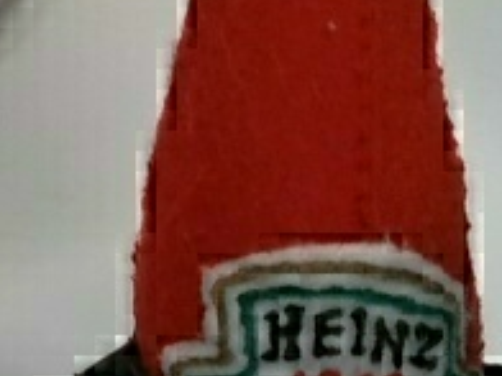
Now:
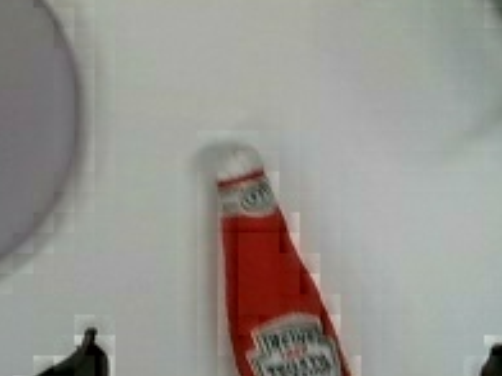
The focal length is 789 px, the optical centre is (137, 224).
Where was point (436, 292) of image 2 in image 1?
out of view
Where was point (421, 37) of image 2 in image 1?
out of view
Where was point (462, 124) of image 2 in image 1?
out of view
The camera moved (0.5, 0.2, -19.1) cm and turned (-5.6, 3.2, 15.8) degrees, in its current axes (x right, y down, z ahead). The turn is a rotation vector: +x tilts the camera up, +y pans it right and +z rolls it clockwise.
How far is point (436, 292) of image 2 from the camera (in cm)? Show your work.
Same point in image 1: out of view, so can't triangulate
Estimated depth ≈ 53.8 cm
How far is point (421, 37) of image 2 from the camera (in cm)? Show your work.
Same point in image 1: out of view, so can't triangulate
Estimated depth ≈ 53.3 cm
